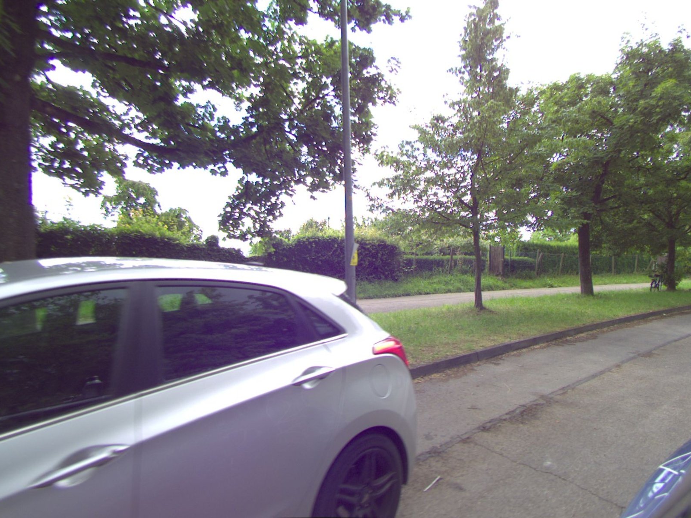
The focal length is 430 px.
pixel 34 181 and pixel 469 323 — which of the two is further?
pixel 469 323

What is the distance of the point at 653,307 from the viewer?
12190mm

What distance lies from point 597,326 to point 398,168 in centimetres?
609

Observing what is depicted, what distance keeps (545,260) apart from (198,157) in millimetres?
25736

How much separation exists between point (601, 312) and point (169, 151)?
33.6 ft

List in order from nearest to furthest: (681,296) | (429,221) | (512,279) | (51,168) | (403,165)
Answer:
(51,168) < (429,221) < (403,165) < (681,296) < (512,279)

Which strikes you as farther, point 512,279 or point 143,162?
point 512,279

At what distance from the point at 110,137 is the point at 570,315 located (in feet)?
32.3

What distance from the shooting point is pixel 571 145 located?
431 inches

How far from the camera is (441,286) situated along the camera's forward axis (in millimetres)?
20275

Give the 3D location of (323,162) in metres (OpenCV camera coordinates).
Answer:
(-0.42, -1.78, 8.17)

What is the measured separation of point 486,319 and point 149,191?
1999 centimetres

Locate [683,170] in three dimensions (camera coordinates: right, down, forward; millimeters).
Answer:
(11226, -2842, 14705)

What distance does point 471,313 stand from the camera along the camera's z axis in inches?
411

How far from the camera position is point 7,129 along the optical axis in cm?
452

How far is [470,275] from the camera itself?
875 inches

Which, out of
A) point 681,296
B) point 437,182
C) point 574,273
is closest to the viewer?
point 437,182

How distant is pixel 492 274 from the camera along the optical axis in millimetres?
23640

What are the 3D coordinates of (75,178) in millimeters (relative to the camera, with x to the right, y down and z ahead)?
(-4047, -1156, 6252)

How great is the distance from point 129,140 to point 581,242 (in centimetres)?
1476

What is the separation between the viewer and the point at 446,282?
68.4 ft

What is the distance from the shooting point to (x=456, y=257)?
74.4 feet

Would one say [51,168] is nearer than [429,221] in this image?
Yes
